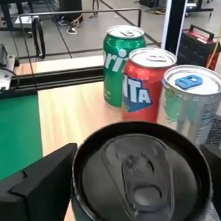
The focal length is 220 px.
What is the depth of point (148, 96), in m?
0.25
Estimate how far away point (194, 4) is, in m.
3.62
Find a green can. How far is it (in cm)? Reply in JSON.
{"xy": [120, 57], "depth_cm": 30.9}
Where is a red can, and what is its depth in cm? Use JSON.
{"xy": [147, 84], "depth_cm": 24.0}
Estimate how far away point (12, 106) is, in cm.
44.5
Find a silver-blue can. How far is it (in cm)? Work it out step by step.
Pixel: (191, 100)
Endpoints: (162, 92), (216, 112)
Size in pixels = sqrt((216 - 162)^2 + (112 - 92)^2) = 58 px
Physical size: about 4.8 cm
Distance = focal length * physical size / size in pixels = 220 * 4.8 / 58 = 18.2 cm
